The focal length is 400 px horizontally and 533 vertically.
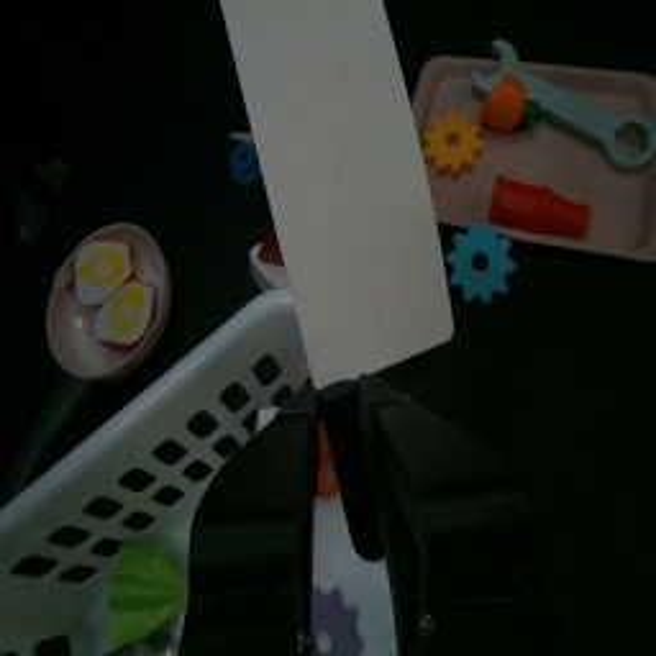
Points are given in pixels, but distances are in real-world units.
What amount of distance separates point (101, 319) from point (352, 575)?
0.923 ft

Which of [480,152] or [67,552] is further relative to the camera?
[480,152]

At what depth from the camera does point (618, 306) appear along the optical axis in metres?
0.318

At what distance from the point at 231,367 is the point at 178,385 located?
31 millimetres

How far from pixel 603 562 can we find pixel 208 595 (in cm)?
30.2

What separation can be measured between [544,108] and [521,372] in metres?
0.189

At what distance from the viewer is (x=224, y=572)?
0.229 feet

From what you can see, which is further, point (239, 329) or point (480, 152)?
point (480, 152)

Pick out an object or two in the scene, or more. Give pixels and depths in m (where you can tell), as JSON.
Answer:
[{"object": "pink plate", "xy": [108, 288], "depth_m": 0.381}, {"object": "orange gear", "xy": [454, 147], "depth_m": 0.375}, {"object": "blue gear", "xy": [480, 260], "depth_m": 0.347}, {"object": "cleaver", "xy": [334, 180]}]

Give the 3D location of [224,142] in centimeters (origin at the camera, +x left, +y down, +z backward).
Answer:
(11.4, -15.4, -43.4)

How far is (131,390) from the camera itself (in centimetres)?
36.7

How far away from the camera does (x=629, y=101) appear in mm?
367

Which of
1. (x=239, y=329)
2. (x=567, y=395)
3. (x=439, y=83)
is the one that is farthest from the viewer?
(x=439, y=83)

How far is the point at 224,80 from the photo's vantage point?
0.460 m

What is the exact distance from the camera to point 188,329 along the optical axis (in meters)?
0.377

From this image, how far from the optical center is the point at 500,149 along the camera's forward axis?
1.223 ft

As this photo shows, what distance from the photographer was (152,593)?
286mm

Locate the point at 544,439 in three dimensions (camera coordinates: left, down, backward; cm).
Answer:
(-16.1, 6.1, -29.9)
